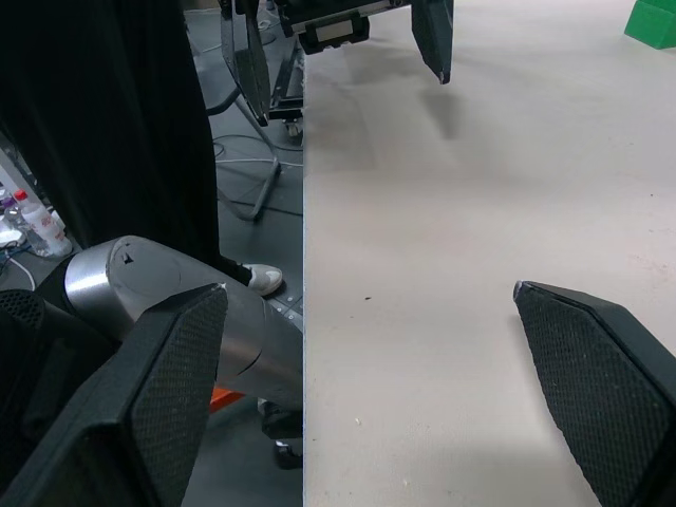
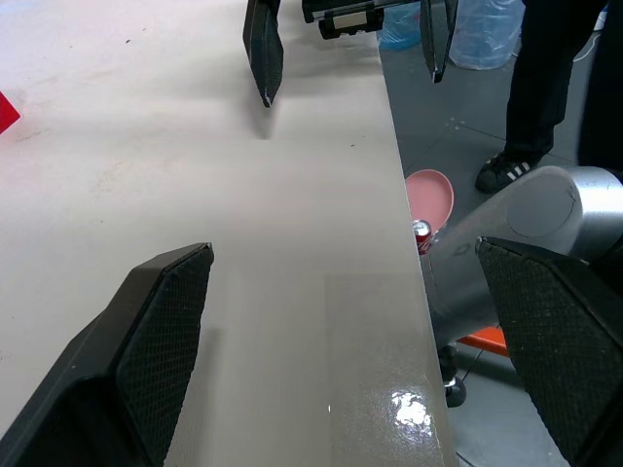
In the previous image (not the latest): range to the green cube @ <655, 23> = 23.6 centimeters
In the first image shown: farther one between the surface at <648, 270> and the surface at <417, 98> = the surface at <417, 98>
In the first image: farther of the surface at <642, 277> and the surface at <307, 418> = the surface at <642, 277>
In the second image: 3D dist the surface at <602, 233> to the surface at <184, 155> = 28.0 centimeters
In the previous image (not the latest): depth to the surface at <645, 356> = 6.5 centimeters
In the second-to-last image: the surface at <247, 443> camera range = 86.4 centimeters
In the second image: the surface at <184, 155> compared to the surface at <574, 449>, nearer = the surface at <574, 449>
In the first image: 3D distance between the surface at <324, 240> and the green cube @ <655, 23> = 24.4 centimeters
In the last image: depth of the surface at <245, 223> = 15.4 centimeters
